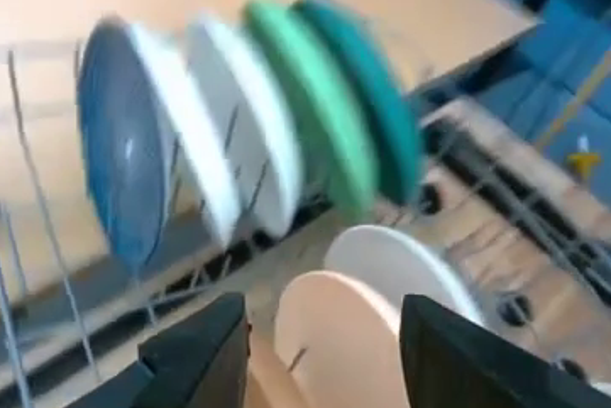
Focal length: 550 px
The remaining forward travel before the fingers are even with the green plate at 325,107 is thirty-three centimetres.
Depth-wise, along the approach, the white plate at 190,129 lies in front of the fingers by twenty-nine centimetres.
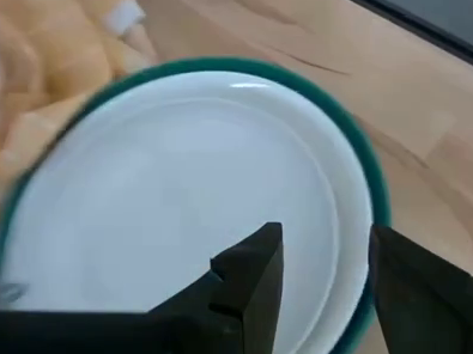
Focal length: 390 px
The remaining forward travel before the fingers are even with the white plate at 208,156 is seventeen centimetres.
